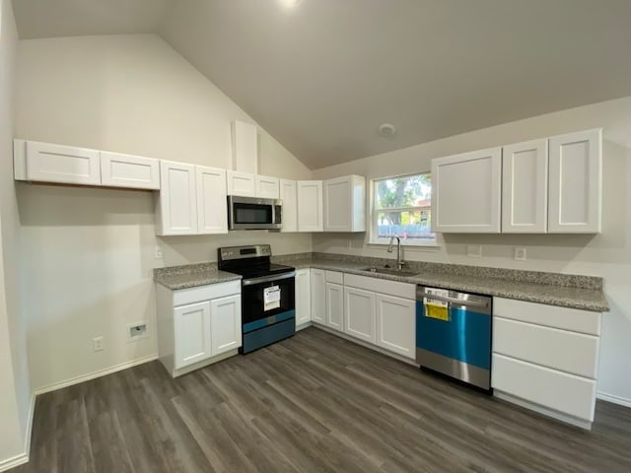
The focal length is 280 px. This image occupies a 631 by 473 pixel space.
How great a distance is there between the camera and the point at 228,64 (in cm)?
303

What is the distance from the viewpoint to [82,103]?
249 cm

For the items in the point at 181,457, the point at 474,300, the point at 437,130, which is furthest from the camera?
the point at 437,130

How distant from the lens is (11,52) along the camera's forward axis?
1945 millimetres

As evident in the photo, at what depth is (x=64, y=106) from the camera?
94.5 inches

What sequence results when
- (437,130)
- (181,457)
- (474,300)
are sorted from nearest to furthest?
(181,457) < (474,300) < (437,130)

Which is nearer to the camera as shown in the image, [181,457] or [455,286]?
[181,457]

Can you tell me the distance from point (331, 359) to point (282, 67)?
10.3ft

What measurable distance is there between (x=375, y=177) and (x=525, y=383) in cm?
265

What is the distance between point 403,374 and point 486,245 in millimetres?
1512

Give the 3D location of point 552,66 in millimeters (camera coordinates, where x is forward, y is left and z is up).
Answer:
(2051, -1767, 1267)

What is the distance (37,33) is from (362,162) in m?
3.40

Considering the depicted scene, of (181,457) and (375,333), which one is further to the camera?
(375,333)

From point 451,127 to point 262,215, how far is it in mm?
2331

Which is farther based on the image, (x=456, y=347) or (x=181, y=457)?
(x=456, y=347)

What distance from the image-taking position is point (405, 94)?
2693 mm

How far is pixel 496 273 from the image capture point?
105 inches

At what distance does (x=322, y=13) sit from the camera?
225 cm

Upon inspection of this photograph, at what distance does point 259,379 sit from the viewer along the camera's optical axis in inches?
102

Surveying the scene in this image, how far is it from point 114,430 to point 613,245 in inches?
157

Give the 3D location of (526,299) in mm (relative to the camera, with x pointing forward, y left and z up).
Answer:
(2064, -1586, -470)

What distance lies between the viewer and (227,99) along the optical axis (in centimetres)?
350

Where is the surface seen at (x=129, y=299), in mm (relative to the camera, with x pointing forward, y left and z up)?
(2785, 1881, -634)
